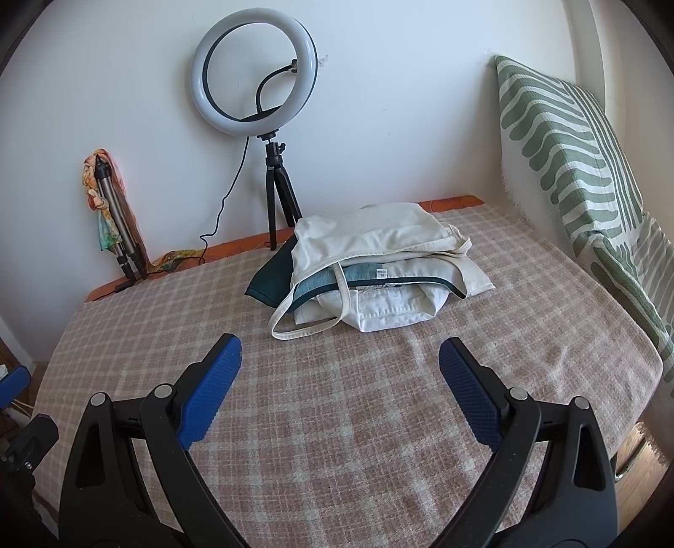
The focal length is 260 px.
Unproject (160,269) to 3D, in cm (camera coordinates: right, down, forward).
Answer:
(-43.0, 0.8, 52.5)

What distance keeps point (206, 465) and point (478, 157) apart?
0.819m

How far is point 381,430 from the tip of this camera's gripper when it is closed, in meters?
0.149

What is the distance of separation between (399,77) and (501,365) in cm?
56.3

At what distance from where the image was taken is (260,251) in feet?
1.673

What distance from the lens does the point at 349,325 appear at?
30.8 centimetres

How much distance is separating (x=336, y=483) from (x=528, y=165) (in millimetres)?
683

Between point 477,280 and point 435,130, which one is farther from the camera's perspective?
point 435,130

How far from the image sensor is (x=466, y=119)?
51.8 cm

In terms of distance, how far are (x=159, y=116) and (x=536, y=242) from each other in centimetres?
81.9

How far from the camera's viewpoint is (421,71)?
0.441 metres

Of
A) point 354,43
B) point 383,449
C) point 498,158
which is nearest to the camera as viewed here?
point 383,449

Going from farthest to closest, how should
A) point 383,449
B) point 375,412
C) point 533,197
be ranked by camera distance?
point 533,197 → point 375,412 → point 383,449

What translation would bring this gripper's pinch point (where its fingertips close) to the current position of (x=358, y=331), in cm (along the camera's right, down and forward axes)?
(2.5, 4.5, 18.7)

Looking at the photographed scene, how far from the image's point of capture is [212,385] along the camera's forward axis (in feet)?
0.267

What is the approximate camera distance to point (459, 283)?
0.316m

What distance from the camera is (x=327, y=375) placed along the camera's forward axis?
27.0cm

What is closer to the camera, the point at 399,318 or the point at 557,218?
the point at 399,318

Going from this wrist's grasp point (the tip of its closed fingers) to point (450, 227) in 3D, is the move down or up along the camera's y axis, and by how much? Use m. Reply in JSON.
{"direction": "up", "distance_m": 0.093}

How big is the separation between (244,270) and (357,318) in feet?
0.855

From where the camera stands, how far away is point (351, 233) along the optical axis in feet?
1.193

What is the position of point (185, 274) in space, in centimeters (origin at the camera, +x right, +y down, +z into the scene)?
(-32.4, 1.9, 48.8)

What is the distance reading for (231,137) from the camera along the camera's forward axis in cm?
45.4

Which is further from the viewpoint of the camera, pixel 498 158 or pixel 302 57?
pixel 498 158

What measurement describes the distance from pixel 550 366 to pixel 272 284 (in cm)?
35.8

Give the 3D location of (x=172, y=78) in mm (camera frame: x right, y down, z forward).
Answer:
(-338, -382, 344)

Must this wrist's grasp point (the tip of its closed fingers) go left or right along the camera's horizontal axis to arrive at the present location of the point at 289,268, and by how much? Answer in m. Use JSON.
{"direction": "left", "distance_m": 0.063}
